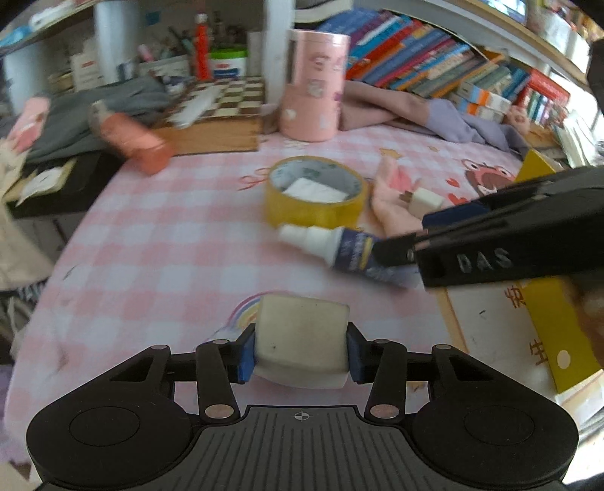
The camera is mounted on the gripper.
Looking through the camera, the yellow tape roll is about 8.9 inches away.
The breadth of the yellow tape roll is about 3.4 inches.
